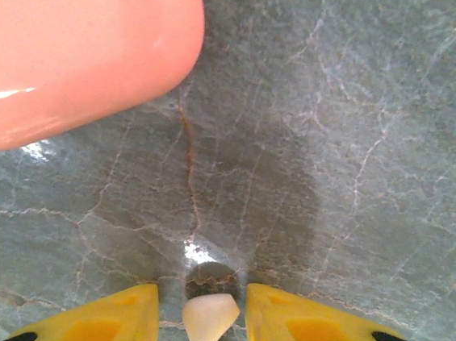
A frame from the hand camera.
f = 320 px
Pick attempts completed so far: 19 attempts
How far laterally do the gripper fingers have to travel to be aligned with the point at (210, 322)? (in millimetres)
2 millimeters to the right
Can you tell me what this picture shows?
A close view of a dark grey-green, veined stone-like surface with a glossy coral-pink rounded object at the upper left and a small pale object between two yellow gripper fingers at the bottom.
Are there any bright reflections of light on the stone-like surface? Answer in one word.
Yes
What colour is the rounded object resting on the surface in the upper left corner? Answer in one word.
Pink
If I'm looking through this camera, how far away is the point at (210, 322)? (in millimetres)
Approx. 90 millimeters
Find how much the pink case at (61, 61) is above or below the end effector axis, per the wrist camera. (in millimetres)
67 millimeters up
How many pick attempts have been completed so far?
19 attempts
